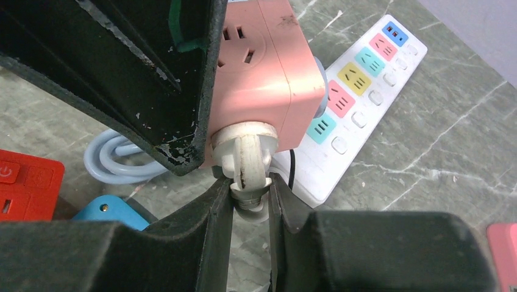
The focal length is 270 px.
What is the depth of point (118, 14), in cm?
6.7
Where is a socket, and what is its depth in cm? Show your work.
Pixel: (354, 78)
Edge pixels: (343, 68), (366, 89)
Size in pixels = √((366 - 343)² + (89 - 68)²) = 31 px
Actual size ≈ 3.8 cm
Distance from the camera = focal length · actual size / size in pixels = 270 · 3.8 / 31 = 33.1 cm
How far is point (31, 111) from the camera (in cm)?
22.3
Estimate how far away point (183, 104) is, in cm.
8.8
